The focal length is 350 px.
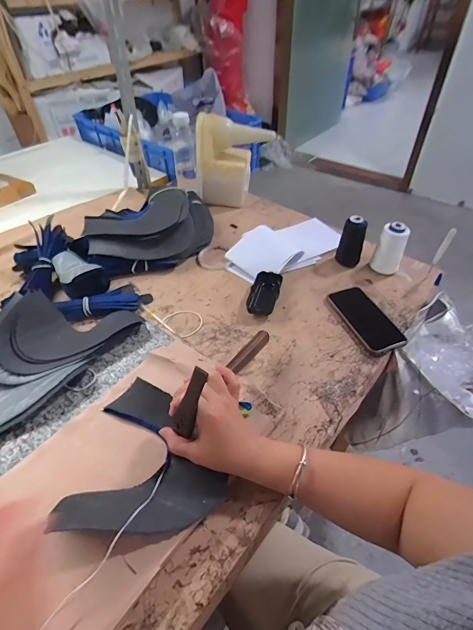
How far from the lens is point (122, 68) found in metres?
0.80

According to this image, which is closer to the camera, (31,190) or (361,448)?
(361,448)

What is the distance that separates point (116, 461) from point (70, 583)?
124 mm

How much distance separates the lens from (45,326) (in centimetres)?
55.4

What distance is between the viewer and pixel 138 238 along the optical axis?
70.7 cm

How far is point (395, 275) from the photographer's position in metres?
0.72

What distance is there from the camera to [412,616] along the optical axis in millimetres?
235

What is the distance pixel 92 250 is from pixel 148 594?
1.901 feet

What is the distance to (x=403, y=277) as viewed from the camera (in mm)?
723

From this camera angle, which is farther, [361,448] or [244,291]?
[361,448]

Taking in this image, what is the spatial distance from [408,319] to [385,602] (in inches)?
18.77

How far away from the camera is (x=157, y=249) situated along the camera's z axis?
712 millimetres

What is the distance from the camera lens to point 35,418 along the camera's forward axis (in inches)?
19.04

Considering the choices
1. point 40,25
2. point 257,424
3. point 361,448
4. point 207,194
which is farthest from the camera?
point 40,25

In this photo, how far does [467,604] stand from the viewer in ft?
0.71

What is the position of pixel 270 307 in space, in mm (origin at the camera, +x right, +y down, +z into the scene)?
(61, -14, 635)

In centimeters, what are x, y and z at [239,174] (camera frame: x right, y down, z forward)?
(0.7, -34.8, 86.5)

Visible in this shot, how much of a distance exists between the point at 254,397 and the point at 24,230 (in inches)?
26.09

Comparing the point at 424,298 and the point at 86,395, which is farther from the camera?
the point at 424,298

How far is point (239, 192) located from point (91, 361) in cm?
57.6

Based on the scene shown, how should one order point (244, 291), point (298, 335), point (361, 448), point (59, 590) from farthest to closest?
point (361, 448), point (244, 291), point (298, 335), point (59, 590)

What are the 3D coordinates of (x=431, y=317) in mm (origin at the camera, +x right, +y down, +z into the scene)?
(399, 5, 712)

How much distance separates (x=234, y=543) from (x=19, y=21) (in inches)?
91.17
